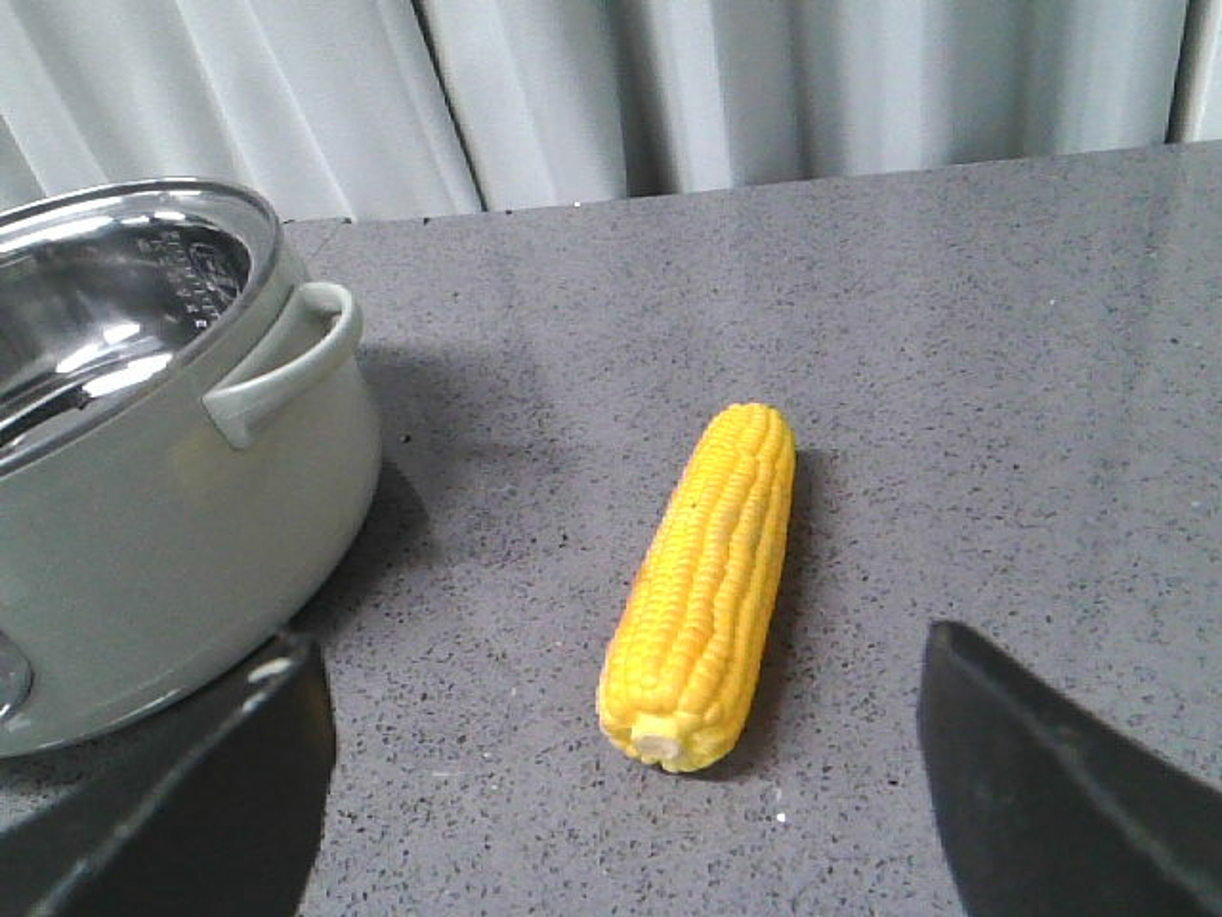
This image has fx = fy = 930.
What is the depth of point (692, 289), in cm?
54.6
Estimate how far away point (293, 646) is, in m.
0.111
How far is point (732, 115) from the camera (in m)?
0.623
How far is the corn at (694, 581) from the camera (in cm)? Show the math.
Actual size ≈ 4.9 cm
Edge pixels: (640, 568), (776, 602)
Size in pixels = sqrt((776 - 640)^2 + (602 - 568)^2) = 140 px
Distance from the camera = focal length * actual size / size in pixels = 930 * 4.9 / 140 = 32.5 cm
